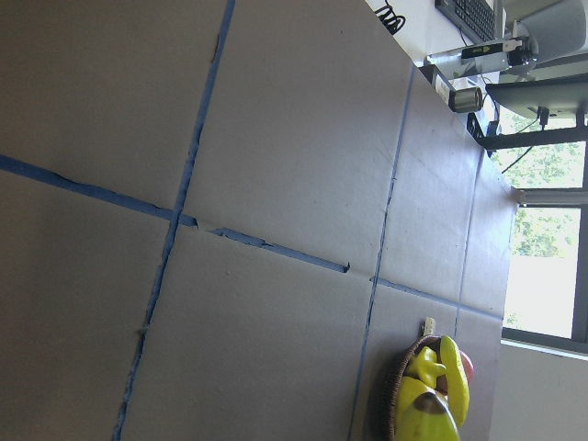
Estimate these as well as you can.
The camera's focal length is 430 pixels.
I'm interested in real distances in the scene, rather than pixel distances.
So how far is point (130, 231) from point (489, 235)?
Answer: 102.6 cm
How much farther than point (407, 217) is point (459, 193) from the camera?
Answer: 19.4 cm
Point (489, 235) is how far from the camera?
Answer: 115.1 cm
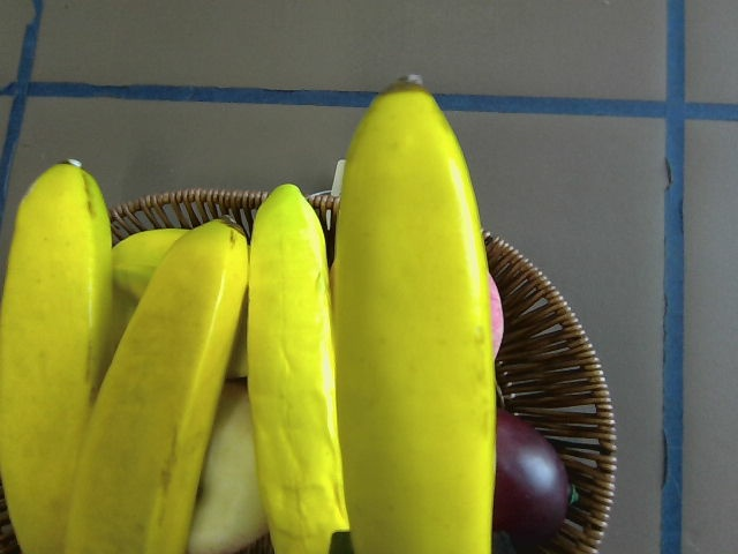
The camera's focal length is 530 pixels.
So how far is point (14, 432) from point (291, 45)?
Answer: 25.4 cm
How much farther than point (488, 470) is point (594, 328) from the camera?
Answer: 19.6 cm
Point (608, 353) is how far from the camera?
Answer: 28.7 cm
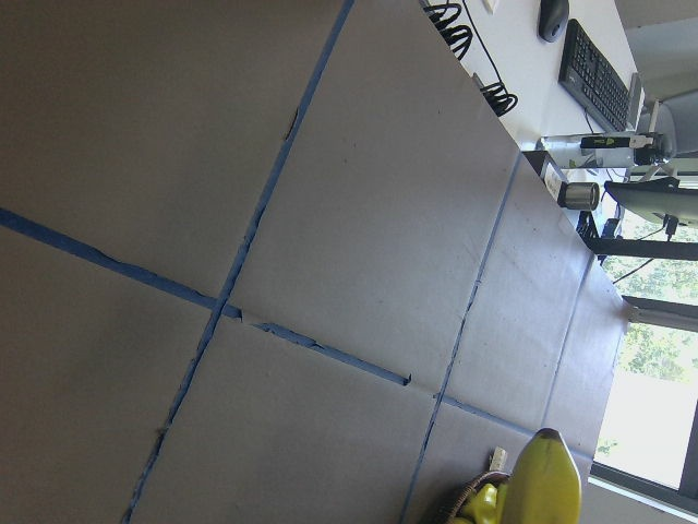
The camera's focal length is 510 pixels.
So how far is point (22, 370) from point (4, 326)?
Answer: 3.2 cm
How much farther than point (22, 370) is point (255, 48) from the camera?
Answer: 10.0 cm
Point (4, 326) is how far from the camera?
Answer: 32.1 cm
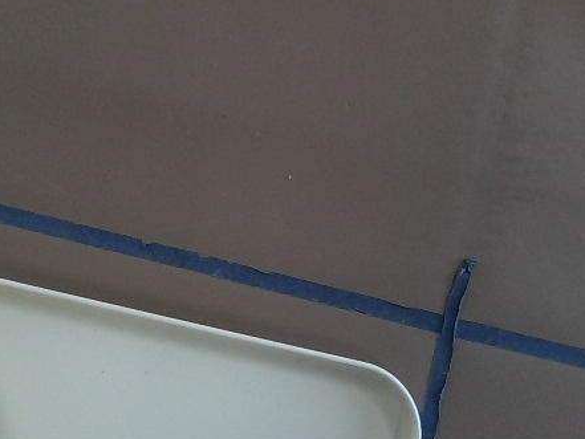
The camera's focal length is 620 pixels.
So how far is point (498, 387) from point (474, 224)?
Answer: 8.6 cm
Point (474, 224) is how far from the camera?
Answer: 33.5 cm
